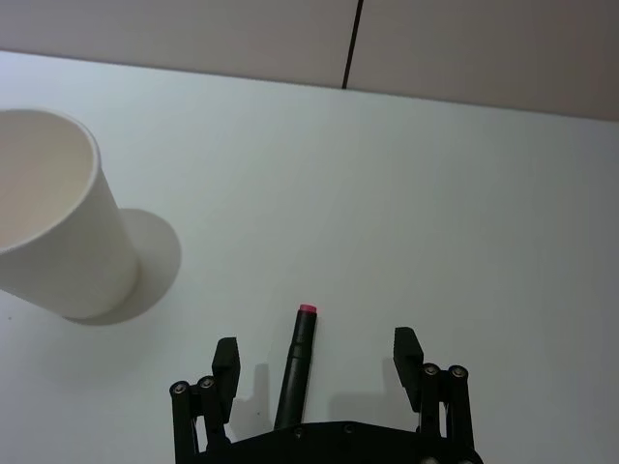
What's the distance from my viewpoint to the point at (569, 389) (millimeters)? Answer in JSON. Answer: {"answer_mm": 292}
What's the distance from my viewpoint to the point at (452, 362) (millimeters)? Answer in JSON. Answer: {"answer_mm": 290}
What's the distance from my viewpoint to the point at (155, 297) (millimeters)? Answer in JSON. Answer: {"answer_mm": 288}
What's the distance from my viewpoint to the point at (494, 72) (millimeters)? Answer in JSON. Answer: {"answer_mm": 374}
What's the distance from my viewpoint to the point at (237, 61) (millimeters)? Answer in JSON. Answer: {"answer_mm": 384}
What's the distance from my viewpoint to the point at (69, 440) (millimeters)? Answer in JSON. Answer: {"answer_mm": 237}
